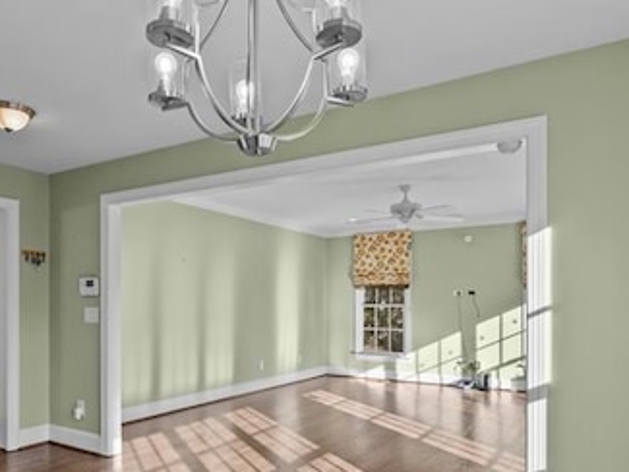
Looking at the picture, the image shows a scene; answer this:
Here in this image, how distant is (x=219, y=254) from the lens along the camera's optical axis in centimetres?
708

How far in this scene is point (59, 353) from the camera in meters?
4.73

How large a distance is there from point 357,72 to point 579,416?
1.88 meters

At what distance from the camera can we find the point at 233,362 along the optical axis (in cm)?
711

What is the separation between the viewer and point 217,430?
5.14 m

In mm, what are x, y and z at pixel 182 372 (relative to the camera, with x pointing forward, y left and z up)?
(6236, 1610, -1671)

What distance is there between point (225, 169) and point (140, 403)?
3142 mm

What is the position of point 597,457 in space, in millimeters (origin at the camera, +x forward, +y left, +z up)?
(2464, -1310, -1043)

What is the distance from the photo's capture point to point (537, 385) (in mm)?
2626

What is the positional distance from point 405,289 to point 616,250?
21.0 ft

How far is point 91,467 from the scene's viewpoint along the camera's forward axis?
3.92 meters

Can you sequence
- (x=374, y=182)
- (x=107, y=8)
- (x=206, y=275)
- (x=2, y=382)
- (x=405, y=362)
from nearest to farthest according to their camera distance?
(x=107, y=8) < (x=2, y=382) < (x=374, y=182) < (x=206, y=275) < (x=405, y=362)

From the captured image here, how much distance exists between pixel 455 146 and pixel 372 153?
1.58 feet

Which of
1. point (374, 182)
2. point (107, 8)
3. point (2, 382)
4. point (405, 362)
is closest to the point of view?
point (107, 8)

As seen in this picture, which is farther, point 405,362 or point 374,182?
point 405,362

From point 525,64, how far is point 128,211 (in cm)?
413

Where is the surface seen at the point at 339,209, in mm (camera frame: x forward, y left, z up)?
(7197, -306, 302)

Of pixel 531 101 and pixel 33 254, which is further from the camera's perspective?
pixel 33 254

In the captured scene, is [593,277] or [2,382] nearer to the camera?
[593,277]

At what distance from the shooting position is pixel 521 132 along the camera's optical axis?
284 centimetres

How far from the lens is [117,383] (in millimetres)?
4426

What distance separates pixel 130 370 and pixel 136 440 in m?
0.99

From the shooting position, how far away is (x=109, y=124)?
3.68 meters
